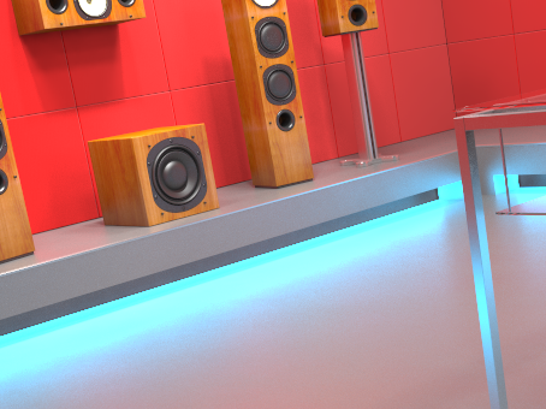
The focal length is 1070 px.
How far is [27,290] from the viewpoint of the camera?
150 inches

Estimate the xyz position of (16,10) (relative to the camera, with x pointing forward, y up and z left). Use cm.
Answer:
(463, 80, 107)

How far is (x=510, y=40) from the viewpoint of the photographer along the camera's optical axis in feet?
19.7

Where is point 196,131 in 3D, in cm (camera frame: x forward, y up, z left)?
(449, 30, 31)

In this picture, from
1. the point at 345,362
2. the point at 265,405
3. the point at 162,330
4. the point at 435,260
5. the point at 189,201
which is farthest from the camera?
the point at 189,201

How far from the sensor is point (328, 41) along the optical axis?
5.78 meters

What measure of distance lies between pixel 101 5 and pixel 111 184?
78cm

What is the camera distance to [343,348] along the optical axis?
303 centimetres

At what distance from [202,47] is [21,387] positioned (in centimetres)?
247

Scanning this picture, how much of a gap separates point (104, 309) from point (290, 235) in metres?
1.05

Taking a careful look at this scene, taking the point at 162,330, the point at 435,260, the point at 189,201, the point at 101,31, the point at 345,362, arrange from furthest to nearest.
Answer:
the point at 101,31, the point at 189,201, the point at 435,260, the point at 162,330, the point at 345,362

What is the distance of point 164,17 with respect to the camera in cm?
512

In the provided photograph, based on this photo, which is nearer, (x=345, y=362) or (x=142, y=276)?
(x=345, y=362)

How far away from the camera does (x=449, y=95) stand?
639 centimetres

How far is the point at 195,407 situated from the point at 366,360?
0.49 metres

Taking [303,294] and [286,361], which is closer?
[286,361]

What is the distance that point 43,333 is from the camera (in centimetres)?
387

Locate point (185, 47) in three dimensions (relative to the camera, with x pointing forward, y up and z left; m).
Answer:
(5.20, 0.74, 0.41)

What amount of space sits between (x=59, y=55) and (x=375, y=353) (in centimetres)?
245

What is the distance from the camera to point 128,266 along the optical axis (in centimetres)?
407

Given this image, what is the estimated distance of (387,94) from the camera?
6059 mm

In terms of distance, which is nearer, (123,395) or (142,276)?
(123,395)

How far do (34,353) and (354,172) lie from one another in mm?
1972
